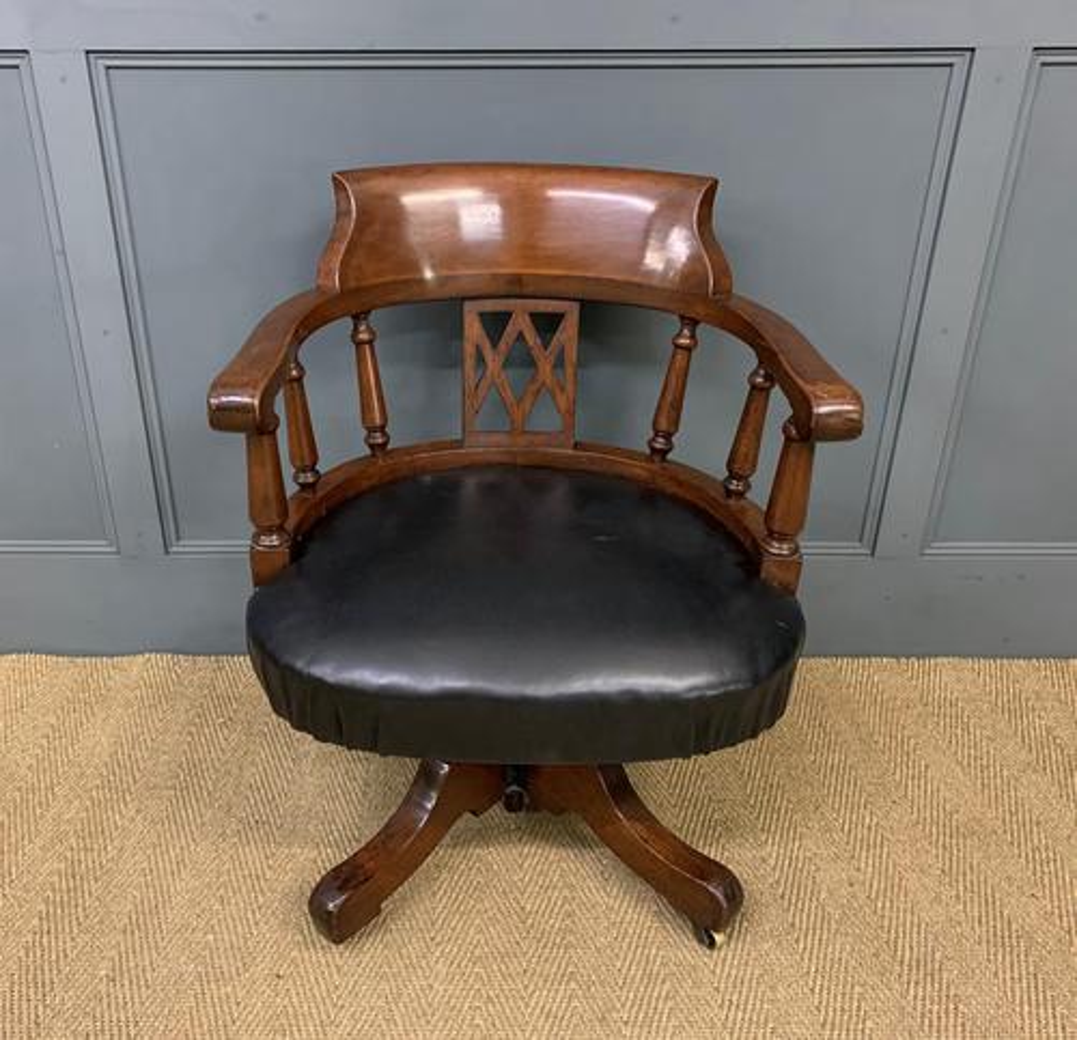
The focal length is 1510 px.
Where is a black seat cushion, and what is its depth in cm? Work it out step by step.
Position in the image: (524, 625)
Edge pixels: (248, 616), (800, 634)
Size in pixels = √((800 - 248)² + (634 - 616)²) = 552 px
Actual size ≈ 51.2 cm
Distance = focal length × actual size / size in pixels = 1510 × 51.2 / 552 = 140.1 cm
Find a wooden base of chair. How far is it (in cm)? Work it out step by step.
Position in the image: (526, 791)
Edge pixels: (328, 873), (737, 881)
Size in pixels = √((737 - 328)² + (881 - 873)²) = 409 px
Actual size ≈ 43.6 cm
Distance = focal length × actual size / size in pixels = 1510 × 43.6 / 409 = 161.0 cm
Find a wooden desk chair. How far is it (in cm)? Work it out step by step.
Position in the image: (526, 520)
Edge pixels: (520, 171), (533, 804)
Size in pixels = √((533 - 520)² + (804 - 171)²) = 633 px
Actual size ≈ 63.3 cm
Distance = focal length × actual size / size in pixels = 1510 × 63.3 / 633 = 151.0 cm
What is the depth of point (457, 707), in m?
1.367
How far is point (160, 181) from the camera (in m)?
1.764
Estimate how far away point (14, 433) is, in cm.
191.0
